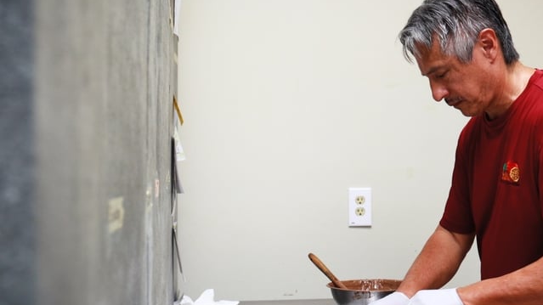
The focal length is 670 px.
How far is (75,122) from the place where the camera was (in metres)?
0.38

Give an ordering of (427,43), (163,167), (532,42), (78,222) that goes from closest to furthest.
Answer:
(78,222)
(163,167)
(427,43)
(532,42)

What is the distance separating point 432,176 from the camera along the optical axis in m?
2.79

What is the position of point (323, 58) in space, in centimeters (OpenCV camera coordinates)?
(21, -38, 277)

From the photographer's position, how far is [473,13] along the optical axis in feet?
5.49

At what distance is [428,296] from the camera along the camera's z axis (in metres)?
1.56

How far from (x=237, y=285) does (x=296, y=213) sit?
0.37 m

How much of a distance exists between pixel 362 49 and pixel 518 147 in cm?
127

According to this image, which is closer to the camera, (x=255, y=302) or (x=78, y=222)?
(x=78, y=222)

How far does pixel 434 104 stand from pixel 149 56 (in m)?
2.07

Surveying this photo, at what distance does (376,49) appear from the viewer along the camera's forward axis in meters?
2.79

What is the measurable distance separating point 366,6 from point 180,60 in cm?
79

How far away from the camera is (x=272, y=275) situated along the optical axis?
2.69 m

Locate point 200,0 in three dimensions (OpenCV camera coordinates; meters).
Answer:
(-0.27, -0.59, 2.72)

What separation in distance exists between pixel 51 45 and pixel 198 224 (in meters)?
2.37

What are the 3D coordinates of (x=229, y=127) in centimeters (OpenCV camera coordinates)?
(-16, -10, 271)

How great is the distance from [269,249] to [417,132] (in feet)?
2.57

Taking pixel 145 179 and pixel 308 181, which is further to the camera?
pixel 308 181

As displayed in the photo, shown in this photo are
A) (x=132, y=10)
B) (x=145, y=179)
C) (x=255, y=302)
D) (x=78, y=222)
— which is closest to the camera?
(x=78, y=222)

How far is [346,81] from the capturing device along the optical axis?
278 cm

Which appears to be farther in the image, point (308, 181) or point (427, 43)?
point (308, 181)

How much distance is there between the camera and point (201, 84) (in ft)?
8.88

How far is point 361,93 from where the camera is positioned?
2784 mm
